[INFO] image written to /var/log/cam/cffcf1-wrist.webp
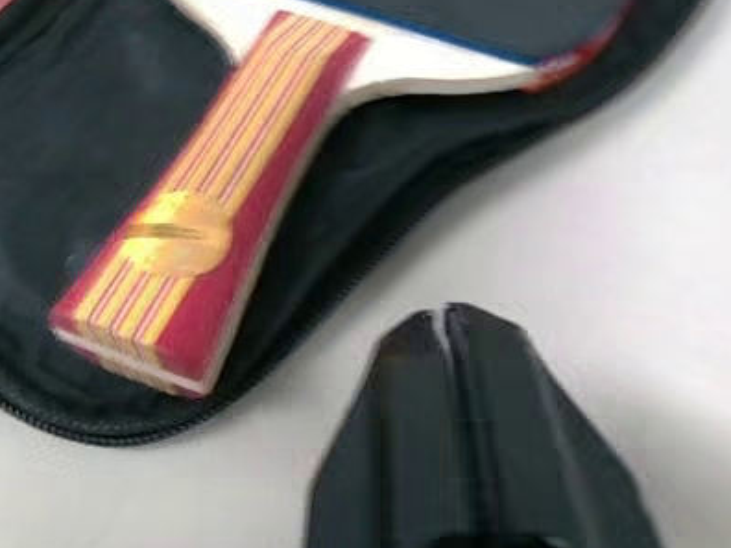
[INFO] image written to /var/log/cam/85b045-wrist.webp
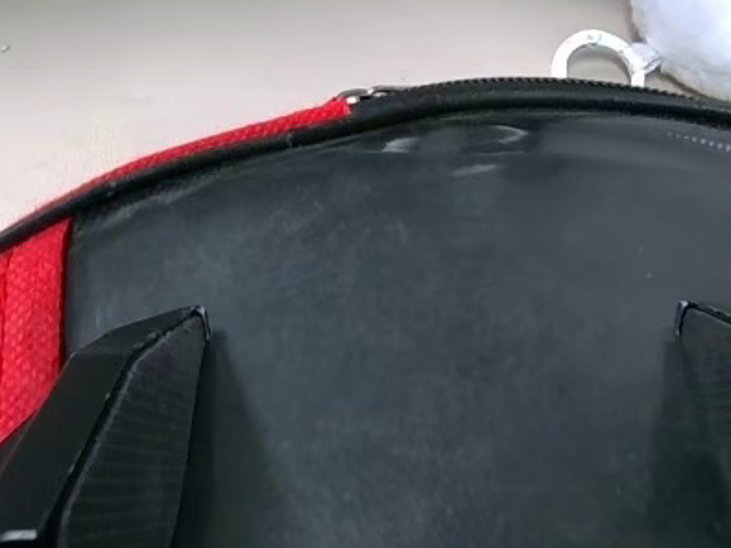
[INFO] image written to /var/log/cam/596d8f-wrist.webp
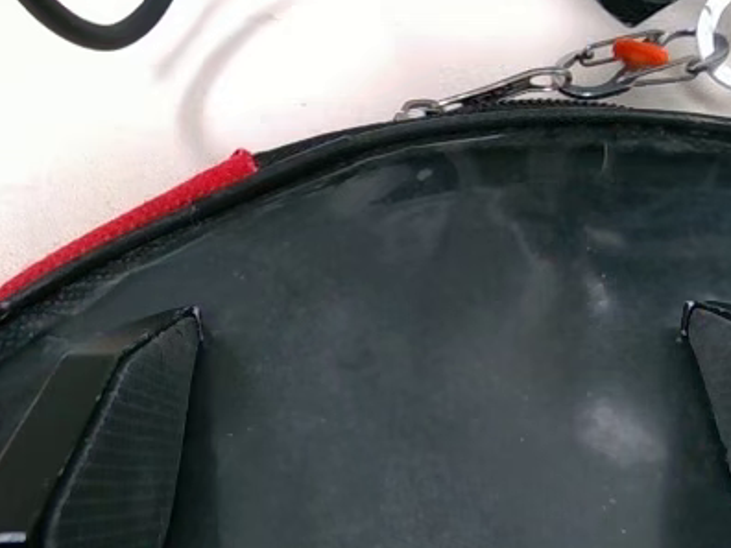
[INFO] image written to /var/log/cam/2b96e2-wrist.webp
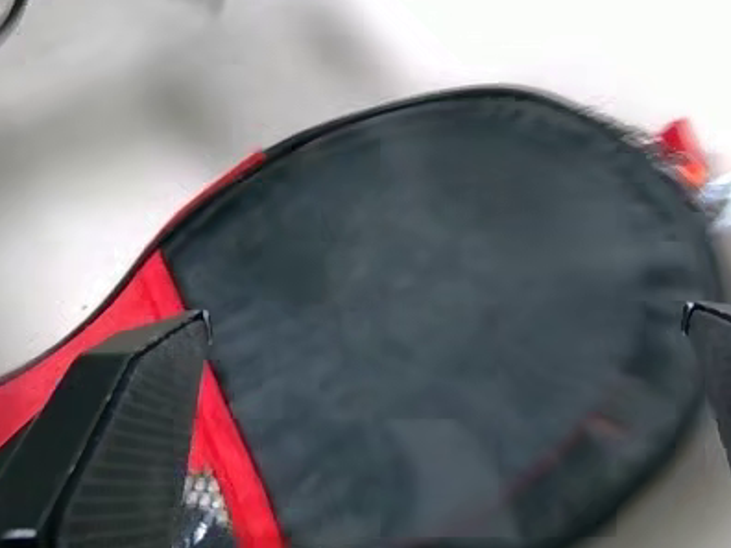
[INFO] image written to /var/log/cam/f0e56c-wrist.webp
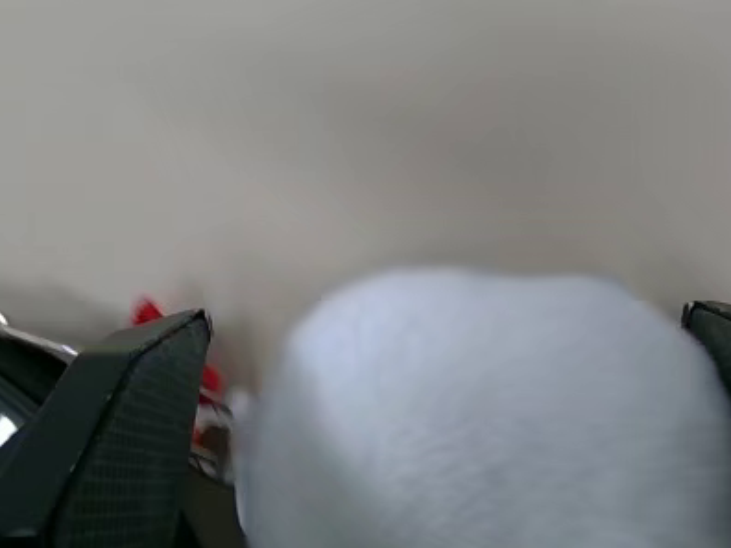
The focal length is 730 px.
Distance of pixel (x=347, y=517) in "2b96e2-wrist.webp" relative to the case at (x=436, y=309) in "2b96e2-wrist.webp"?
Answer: approx. 2.7 inches
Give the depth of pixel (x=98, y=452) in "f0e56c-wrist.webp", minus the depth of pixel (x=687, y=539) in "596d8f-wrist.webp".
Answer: -0.9 inches
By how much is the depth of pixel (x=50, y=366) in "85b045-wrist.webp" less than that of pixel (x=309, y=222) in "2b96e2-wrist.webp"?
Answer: 6.1 inches
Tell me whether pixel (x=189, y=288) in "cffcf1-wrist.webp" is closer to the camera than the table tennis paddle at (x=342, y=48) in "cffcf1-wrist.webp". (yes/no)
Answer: yes
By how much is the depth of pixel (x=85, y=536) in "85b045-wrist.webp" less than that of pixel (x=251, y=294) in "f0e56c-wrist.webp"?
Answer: 2.2 inches
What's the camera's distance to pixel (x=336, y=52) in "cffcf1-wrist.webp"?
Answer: approx. 6.4 inches
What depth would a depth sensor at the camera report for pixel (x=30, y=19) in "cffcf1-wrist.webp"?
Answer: approx. 7.7 inches
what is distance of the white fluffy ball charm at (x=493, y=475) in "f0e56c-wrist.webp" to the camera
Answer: approx. 3.1 inches
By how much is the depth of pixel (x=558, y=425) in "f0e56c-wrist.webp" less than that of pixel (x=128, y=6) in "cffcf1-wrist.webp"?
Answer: 4.8 inches
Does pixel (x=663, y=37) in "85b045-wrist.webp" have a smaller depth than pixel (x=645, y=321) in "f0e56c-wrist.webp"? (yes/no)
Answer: no
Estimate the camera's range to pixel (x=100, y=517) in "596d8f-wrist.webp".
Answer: approx. 2.6 inches
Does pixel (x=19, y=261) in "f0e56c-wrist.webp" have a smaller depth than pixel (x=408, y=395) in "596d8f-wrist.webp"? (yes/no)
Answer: no
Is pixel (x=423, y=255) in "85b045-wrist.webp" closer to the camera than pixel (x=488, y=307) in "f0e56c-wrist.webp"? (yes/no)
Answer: no
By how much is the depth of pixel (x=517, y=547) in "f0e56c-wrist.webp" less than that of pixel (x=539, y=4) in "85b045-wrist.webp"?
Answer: 4.1 inches
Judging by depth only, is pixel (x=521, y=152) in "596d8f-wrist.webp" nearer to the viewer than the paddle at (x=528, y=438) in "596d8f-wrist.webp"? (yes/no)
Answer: no
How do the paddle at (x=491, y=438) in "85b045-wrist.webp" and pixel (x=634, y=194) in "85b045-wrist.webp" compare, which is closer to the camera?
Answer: the paddle at (x=491, y=438) in "85b045-wrist.webp"
